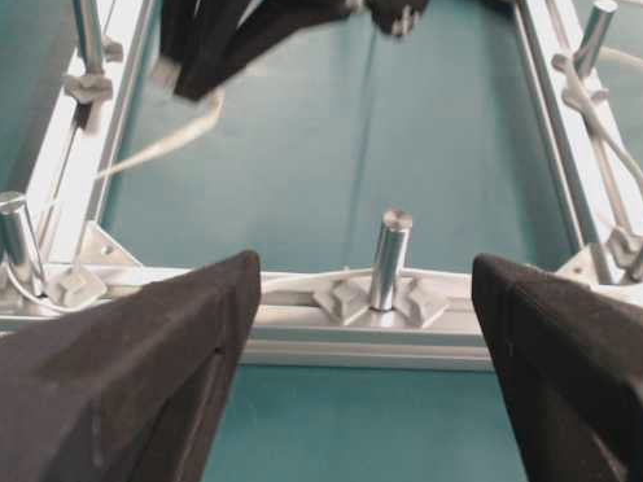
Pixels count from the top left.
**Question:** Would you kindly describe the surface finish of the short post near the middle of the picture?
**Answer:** It has a smooth, shiny metallic finish.

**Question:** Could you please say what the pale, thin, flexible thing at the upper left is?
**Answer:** A whitish cable or cord

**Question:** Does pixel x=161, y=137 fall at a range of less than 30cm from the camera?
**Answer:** no

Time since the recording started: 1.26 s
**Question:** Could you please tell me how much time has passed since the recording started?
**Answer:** 1.26 s have passed since the recording started.

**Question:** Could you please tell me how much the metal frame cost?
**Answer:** Can't tell from a photo

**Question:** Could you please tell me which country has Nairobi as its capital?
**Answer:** Kenya

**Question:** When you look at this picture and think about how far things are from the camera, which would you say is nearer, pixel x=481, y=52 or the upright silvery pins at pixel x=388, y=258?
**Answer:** the upright silvery pins at pixel x=388, y=258

